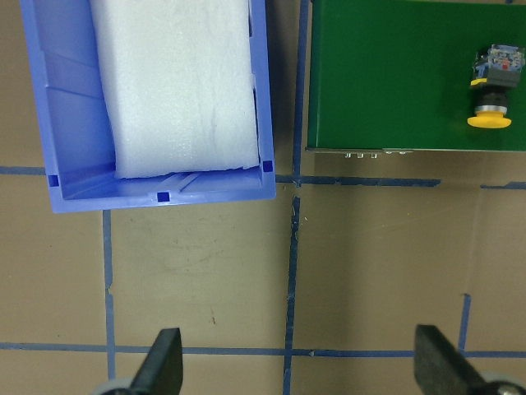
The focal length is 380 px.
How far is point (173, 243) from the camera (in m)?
0.499
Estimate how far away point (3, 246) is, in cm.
49.4
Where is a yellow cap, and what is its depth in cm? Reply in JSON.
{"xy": [488, 119], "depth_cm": 39.0}
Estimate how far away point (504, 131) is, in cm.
41.0
